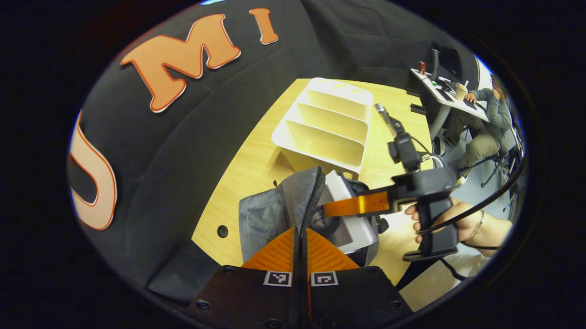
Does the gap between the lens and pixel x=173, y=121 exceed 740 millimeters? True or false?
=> false
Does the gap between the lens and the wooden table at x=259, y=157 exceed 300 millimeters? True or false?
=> true
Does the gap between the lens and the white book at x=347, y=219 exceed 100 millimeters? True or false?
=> true
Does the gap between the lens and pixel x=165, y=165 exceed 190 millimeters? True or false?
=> true
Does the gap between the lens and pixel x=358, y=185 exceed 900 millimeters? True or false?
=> false
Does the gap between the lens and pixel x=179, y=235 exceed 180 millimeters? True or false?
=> true
